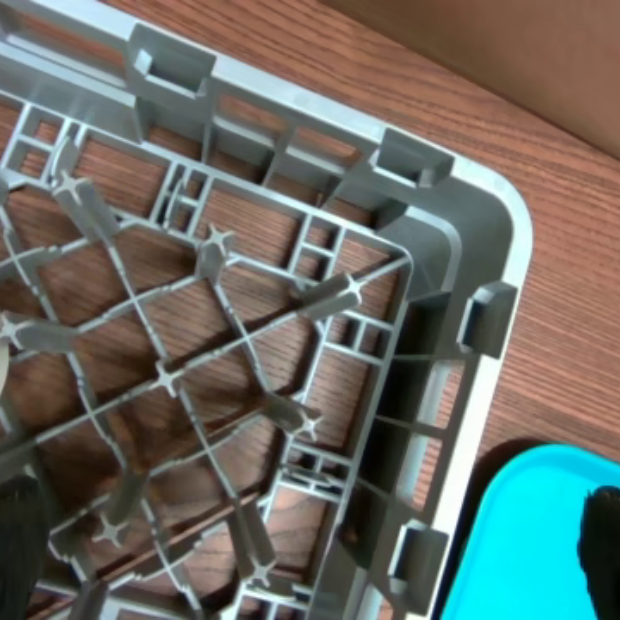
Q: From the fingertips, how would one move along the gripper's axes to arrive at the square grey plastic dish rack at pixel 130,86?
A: Move 7.4 centimeters left, 5.5 centimeters up and 16.7 centimeters forward.
